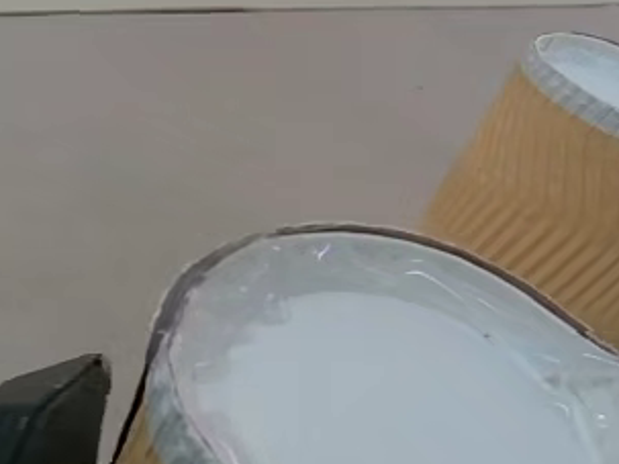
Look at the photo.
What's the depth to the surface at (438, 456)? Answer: Depth: 7.5 centimeters.
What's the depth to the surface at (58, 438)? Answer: Depth: 7.6 centimeters.
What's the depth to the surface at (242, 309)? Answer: Depth: 8.3 centimeters.
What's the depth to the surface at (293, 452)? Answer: Depth: 6.9 centimeters.
